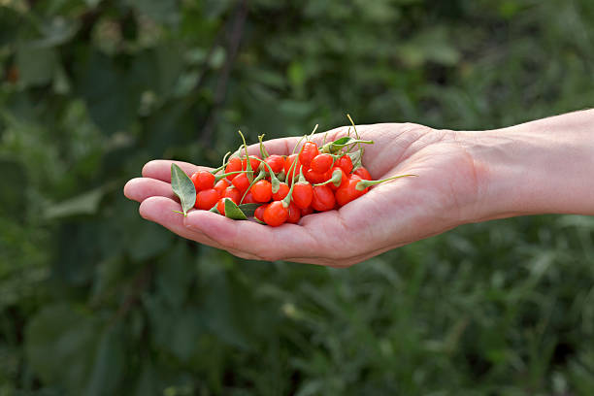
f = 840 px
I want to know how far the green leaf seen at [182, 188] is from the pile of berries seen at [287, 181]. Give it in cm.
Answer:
4.9 centimeters
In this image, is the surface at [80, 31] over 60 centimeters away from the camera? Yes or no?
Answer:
No
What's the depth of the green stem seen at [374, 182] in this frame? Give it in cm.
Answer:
36.9 centimeters
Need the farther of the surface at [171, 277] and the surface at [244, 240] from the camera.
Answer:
The surface at [171, 277]
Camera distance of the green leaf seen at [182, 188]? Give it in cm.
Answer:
36.3 centimeters
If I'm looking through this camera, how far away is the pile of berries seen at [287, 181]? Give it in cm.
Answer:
38.3 centimeters
